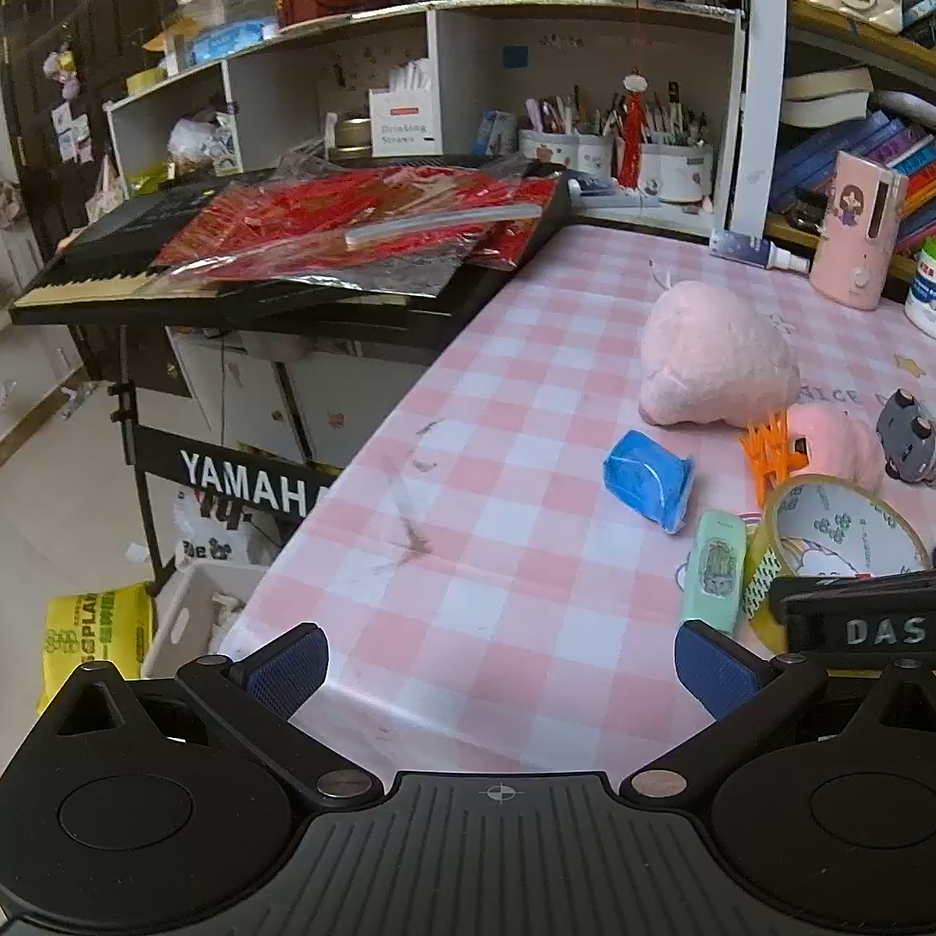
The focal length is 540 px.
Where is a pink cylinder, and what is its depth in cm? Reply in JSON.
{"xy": [863, 212], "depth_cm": 39.7}
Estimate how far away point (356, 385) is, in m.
1.047
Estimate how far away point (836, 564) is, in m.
0.241
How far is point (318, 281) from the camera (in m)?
0.363
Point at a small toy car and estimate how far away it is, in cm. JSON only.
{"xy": [919, 446], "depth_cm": 26.1}
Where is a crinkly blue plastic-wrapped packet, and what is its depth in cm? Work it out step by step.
Position in the image: (644, 476)
Endpoints: (612, 450), (687, 501)
Size in pixels = √((687 - 612)² + (501 - 450)²) = 91 px
True size ≈ 4.6 cm
Distance = focal length × true size / size in pixels = 540 × 4.6 / 91 = 27.3 cm
